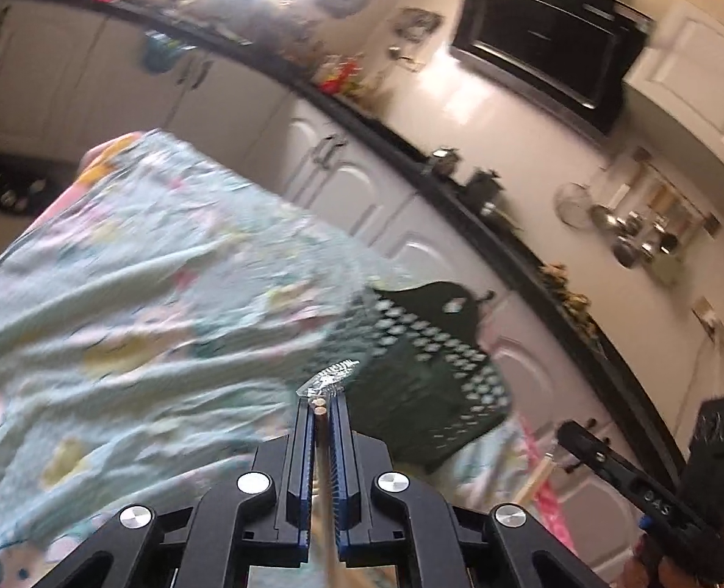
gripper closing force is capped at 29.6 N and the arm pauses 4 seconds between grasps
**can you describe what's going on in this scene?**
a black two-fingered gripper is reaching over a surface covered with a pale blue patterned cloth, with a dark green basket with holes lying on it. behind it is a kitchen with white cabinets, a dark curved countertop and utensils hanging on the wall. the whole view is tilted.

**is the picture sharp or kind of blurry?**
somewhat blurry, especially the background

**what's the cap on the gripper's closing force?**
the closing force is capped at 29.6 N.

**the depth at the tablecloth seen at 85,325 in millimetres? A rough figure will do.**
227mm

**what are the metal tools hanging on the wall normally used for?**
they're normally used for cooking, like stirring, scooping and straining food.

